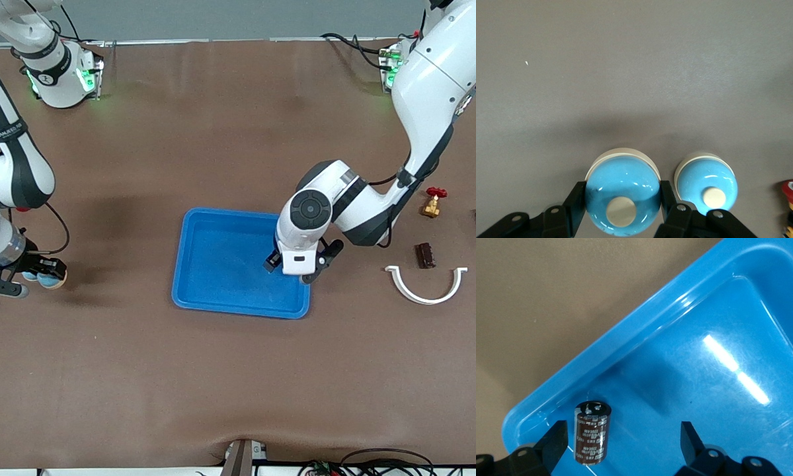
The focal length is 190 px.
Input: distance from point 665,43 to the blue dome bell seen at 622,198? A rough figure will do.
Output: Roughly 16 centimetres.
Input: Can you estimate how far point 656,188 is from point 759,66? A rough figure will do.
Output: Roughly 17 centimetres.
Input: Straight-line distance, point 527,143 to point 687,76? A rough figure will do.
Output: Roughly 20 centimetres.
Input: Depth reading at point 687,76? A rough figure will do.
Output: Roughly 21 centimetres.
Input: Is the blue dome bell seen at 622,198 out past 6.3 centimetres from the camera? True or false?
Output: True.
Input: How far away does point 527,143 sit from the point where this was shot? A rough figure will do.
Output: Roughly 23 centimetres.
